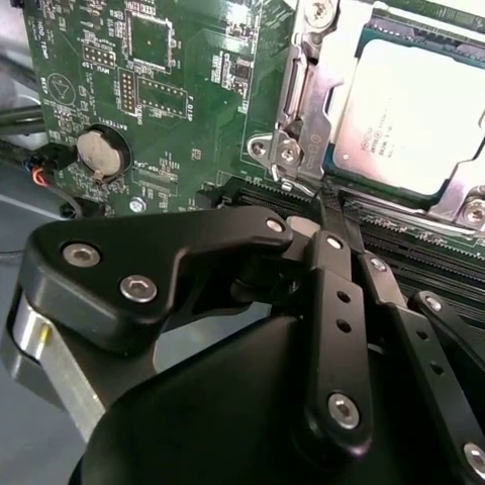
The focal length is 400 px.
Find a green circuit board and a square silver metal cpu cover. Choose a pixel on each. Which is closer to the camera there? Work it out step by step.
Green circuit board: pixel (183, 75), depth ≈ 14.3 cm
Square silver metal cpu cover: pixel (416, 106), depth ≈ 12.2 cm
Comparison: 12.2 < 14.3
Closer to the camera: square silver metal cpu cover
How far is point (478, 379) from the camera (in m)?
0.097
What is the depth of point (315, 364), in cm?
6.8
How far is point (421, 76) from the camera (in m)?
0.117
